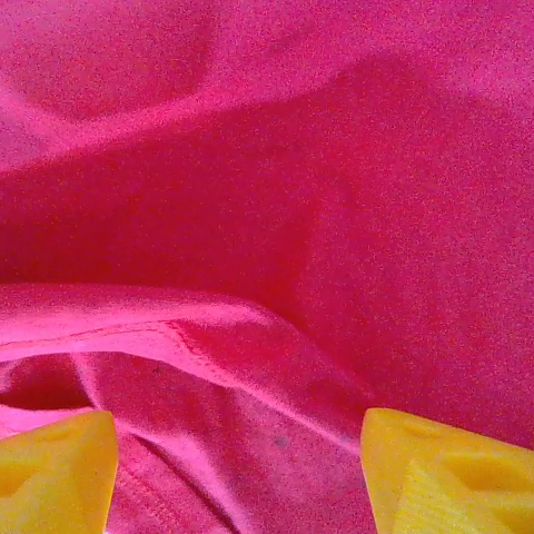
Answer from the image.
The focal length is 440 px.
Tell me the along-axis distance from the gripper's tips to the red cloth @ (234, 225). ~80 millimeters
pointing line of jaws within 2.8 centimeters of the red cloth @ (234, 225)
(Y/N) Y
